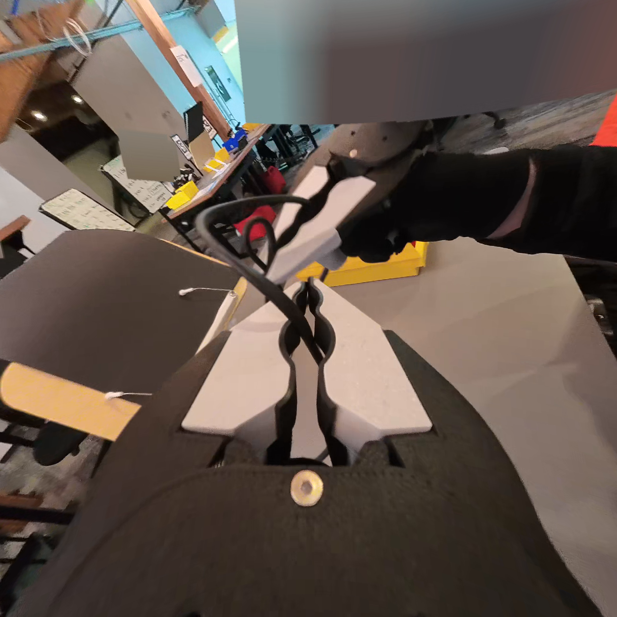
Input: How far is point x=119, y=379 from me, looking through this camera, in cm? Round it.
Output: 38 centimetres
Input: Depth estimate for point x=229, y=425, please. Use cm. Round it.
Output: 6 centimetres
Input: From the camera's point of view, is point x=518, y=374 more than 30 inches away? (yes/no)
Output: No
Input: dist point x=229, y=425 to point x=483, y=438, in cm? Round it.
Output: 6 centimetres
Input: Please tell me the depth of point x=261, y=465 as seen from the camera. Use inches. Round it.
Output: 2 inches
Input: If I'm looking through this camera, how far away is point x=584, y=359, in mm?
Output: 309 millimetres
